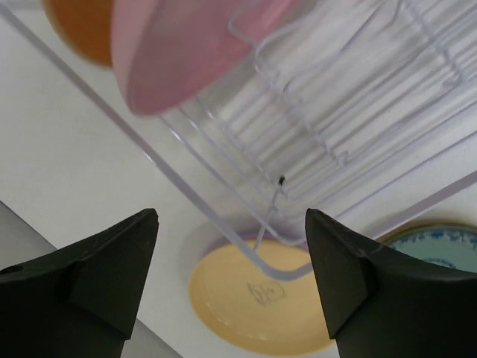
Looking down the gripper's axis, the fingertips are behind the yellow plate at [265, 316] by 2.6 cm.
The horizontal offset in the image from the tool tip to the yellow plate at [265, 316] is 4.0 cm right.
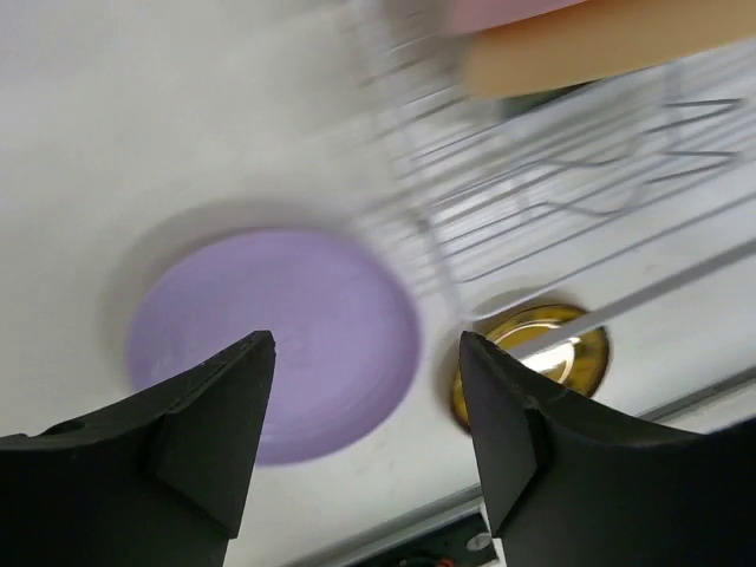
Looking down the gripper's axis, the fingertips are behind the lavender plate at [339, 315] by 11.5 cm.
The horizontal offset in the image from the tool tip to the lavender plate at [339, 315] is 2.4 cm left.
